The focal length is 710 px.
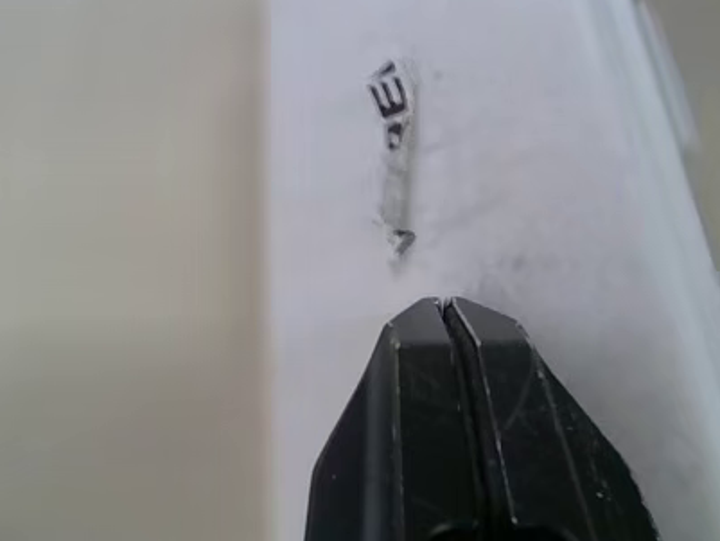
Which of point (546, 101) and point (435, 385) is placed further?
point (546, 101)

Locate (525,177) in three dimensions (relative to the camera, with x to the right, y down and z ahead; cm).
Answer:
(2.4, -1.4, 10.4)

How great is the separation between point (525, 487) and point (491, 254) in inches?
1.84

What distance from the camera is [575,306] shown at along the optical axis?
96 millimetres

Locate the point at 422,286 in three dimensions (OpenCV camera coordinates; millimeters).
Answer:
(9, 2, 106)

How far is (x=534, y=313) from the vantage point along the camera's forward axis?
97mm

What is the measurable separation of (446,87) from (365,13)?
1.11 inches

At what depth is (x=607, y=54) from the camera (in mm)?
110

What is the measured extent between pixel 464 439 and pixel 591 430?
0.013m

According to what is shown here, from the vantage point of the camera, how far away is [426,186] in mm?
113

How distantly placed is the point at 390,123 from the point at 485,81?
0.018 meters

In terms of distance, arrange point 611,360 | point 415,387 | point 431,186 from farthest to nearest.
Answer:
1. point 431,186
2. point 611,360
3. point 415,387

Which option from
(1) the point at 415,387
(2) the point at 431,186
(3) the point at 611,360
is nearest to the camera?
(1) the point at 415,387

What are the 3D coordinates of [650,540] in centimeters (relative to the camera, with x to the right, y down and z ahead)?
(2.5, 2.3, 5.9)

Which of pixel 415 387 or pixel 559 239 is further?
pixel 559 239

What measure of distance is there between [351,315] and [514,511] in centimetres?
5.8

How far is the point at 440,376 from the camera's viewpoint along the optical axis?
0.237 feet

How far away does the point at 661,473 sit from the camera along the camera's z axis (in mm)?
83

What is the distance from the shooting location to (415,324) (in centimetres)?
8.2

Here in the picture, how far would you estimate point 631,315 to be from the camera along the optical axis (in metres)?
0.093

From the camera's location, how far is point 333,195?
5.03 inches
